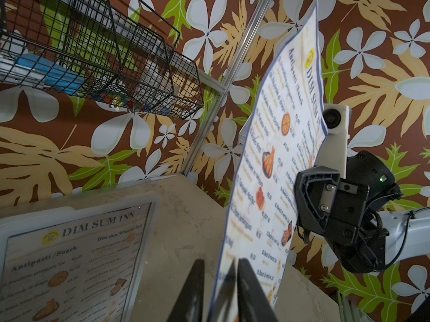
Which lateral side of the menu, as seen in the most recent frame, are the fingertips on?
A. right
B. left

A

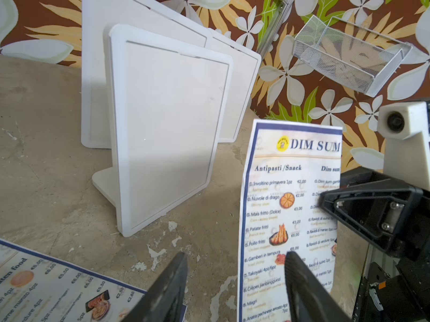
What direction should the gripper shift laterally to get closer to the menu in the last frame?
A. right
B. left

B

